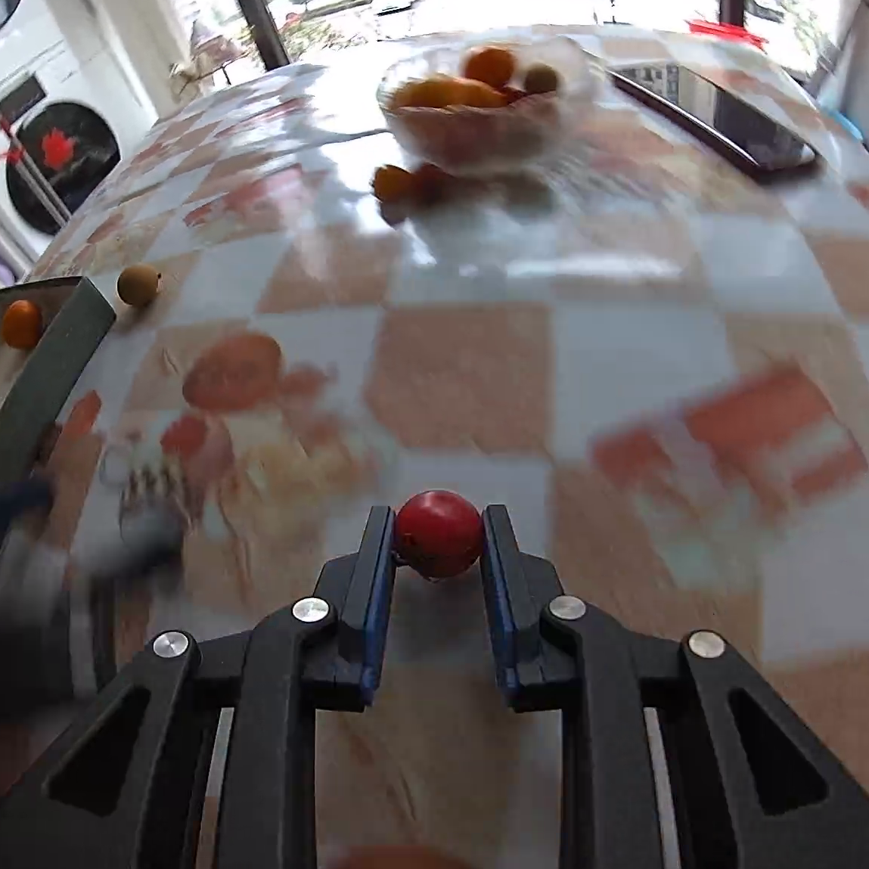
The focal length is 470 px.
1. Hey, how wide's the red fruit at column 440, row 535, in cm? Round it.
2
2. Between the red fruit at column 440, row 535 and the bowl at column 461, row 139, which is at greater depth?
bowl
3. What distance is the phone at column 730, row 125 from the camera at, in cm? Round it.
20
